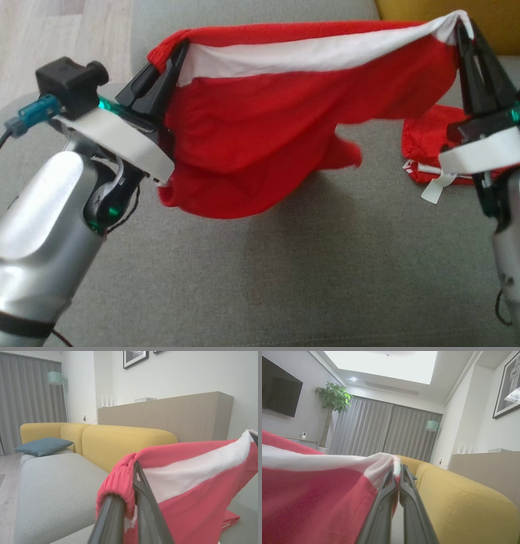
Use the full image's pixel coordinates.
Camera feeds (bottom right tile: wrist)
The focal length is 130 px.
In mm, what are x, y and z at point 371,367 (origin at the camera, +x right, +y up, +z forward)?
(-434, 1780, 3077)

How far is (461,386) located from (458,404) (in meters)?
0.371

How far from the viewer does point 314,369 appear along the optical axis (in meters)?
3.041

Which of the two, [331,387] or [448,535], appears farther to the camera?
[331,387]

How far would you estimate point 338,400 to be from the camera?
135.94 inches

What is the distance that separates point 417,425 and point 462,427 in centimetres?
216.2

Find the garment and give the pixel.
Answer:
(291, 496)

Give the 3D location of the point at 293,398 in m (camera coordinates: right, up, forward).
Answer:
(-1.846, 0.936, 2.620)

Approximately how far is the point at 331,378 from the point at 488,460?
3.981 meters

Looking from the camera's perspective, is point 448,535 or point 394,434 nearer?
point 448,535

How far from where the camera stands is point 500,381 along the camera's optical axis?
1525 millimetres

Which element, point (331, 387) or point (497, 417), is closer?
point (497, 417)

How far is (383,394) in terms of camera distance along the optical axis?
406.0 centimetres

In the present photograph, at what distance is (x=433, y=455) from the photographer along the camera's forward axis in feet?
10.866

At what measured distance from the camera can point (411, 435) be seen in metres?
3.900

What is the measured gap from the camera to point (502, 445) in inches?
46.04

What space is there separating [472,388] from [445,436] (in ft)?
3.066

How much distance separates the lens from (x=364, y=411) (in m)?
4.163
